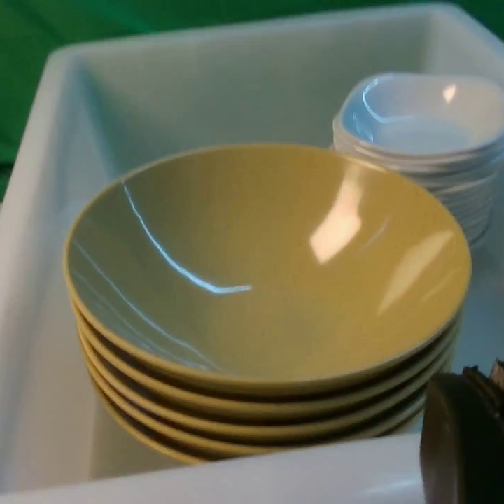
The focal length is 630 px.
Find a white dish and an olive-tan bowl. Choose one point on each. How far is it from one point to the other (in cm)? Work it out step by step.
White dish: pixel (425, 116), depth: about 52.3 cm
Olive-tan bowl: pixel (266, 266), depth: about 44.5 cm
Difference across the image: about 18.2 cm
Depth difference = 52.3 - 44.5 = 7.8 cm
Total distance = sqrt(difference across the image^2 + depth difference^2) = sqrt(18.2^2 + 7.8^2) = 19.8 cm
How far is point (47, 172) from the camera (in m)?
0.454
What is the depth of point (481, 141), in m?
0.472
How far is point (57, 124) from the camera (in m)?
0.517
